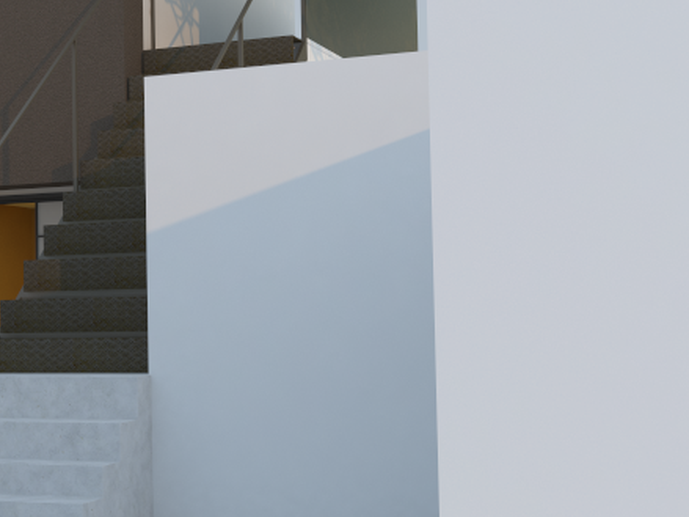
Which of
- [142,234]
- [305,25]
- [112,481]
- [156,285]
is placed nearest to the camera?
[112,481]

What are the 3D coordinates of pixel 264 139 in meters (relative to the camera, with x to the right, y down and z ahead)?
(-0.39, -0.59, 6.80)

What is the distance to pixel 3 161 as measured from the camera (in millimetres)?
9648

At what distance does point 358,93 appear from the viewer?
666 centimetres

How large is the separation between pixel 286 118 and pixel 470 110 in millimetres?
4428

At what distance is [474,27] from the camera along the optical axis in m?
2.39

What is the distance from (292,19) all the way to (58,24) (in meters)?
3.68

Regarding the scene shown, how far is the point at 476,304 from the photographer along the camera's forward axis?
2.38 m

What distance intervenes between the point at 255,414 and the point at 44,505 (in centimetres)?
113

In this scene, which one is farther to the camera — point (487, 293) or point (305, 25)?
point (305, 25)

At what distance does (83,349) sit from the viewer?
725cm

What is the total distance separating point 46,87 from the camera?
31.4 feet

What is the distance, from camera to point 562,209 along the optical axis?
7.67 feet

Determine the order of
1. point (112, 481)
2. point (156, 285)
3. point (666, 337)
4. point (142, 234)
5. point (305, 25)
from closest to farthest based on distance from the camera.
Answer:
point (666, 337) → point (112, 481) → point (156, 285) → point (142, 234) → point (305, 25)

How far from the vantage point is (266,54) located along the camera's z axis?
30.7 ft

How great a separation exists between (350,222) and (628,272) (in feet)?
14.4

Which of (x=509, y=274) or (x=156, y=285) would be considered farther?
(x=156, y=285)

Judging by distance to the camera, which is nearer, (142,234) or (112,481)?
(112,481)

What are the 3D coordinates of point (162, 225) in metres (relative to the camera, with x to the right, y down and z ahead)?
(-0.92, -0.17, 6.94)

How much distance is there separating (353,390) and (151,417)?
1.07 metres

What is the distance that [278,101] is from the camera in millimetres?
6781

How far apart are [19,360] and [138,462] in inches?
41.6

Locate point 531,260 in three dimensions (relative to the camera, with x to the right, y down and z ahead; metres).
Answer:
(0.31, 0.00, 2.35)
